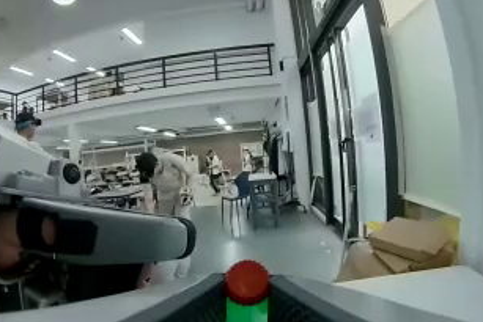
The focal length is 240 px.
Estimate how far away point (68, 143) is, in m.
5.52
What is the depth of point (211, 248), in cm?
296.6
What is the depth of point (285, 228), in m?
3.52
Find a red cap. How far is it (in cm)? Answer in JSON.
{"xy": [246, 278], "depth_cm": 10.1}
